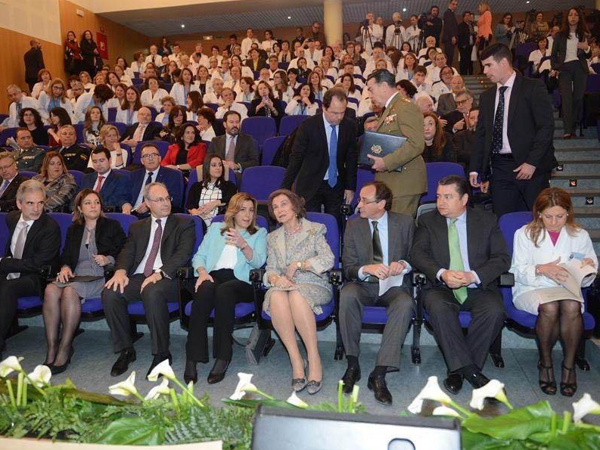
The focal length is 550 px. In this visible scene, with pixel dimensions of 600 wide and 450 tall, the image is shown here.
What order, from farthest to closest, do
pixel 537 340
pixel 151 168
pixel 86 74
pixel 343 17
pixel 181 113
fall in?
pixel 343 17
pixel 86 74
pixel 181 113
pixel 151 168
pixel 537 340

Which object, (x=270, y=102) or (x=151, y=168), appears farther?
(x=270, y=102)

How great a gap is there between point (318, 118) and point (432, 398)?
2.90 metres

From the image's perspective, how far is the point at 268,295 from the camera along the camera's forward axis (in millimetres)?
3100

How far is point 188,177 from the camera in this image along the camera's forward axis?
5.22 meters

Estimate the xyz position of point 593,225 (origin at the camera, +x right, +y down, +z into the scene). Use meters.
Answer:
(2.31, 0.00, 4.40)

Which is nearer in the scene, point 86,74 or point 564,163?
point 564,163

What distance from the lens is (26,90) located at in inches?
391

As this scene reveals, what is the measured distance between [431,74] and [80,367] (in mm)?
6080

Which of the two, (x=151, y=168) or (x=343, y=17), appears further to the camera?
(x=343, y=17)

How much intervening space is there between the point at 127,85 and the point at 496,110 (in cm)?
653

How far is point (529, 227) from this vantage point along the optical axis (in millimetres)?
3083

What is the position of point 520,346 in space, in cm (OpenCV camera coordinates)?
(137, 75, 346)

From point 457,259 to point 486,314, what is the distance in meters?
0.38

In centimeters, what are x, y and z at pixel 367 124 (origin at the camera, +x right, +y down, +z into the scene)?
(49, -73, 401)

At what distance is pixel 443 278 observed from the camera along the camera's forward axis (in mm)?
3021

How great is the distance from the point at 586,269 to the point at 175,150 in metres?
3.83

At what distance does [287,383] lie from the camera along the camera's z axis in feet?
9.94

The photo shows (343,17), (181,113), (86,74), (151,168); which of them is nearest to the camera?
(151,168)

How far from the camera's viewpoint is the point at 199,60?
10.2 m

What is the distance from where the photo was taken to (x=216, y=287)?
3.26 m

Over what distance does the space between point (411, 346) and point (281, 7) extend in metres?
10.5

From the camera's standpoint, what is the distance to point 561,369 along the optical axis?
3.09 m
